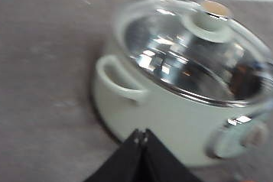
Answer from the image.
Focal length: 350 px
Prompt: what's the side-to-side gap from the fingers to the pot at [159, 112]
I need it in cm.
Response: right 2.0

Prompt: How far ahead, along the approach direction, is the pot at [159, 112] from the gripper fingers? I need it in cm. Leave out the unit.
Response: 23.5

